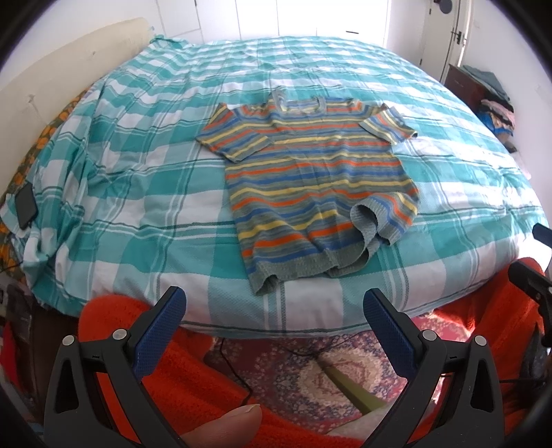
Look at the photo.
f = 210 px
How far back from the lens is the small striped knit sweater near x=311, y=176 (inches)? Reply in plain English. Measured from the camera, the small striped knit sweater near x=311, y=176 is 14in away.
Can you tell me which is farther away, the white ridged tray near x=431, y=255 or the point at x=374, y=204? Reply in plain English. I don't see any white ridged tray in this image.
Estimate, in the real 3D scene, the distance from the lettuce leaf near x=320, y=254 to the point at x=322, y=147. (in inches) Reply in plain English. I'd need a view that shows the lettuce leaf, and this one doesn't.
